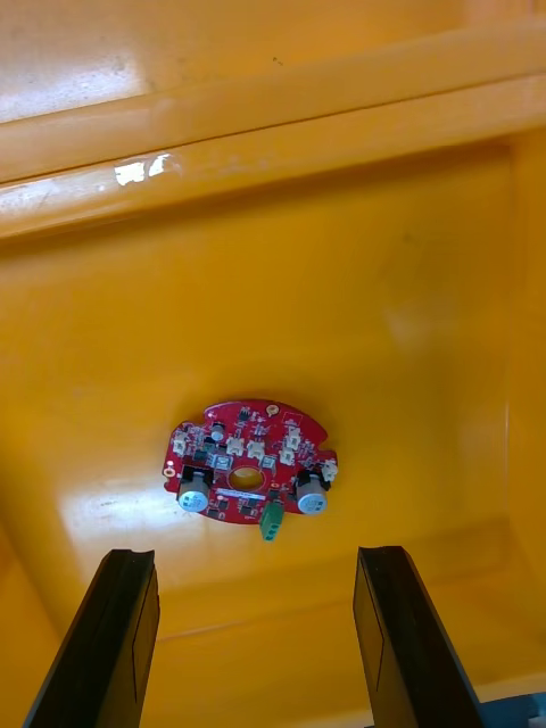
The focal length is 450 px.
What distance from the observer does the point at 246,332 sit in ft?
0.730

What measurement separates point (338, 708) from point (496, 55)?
0.317m

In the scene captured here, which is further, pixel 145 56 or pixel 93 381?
pixel 93 381

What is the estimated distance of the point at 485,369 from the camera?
243 mm

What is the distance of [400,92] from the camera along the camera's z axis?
5.25 inches

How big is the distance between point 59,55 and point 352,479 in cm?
24.9

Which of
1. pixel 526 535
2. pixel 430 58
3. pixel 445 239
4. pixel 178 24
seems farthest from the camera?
pixel 526 535

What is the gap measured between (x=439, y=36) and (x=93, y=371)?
194mm

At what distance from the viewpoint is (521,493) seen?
264mm

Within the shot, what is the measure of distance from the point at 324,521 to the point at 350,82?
0.231 m

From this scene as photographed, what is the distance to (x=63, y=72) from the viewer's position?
0.580 ft

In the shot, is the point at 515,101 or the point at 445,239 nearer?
the point at 515,101

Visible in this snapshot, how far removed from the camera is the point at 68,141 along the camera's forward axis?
0.132 m

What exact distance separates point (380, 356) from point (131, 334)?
0.127 meters

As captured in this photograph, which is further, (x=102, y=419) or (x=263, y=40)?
(x=102, y=419)

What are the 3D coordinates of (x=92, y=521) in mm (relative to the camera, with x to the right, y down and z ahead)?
(-98, 98, 257)

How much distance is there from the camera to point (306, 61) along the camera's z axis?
0.184 metres

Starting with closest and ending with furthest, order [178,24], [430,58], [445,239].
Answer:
[430,58] < [178,24] < [445,239]

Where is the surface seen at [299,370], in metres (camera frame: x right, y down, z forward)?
(0.020, 0.009, 0.233)

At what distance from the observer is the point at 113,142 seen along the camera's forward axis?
13.2 cm

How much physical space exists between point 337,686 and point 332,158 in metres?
0.287

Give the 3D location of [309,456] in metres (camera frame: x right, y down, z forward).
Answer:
(0.026, 0.056, 0.240)

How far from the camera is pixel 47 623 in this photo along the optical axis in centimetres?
28.0
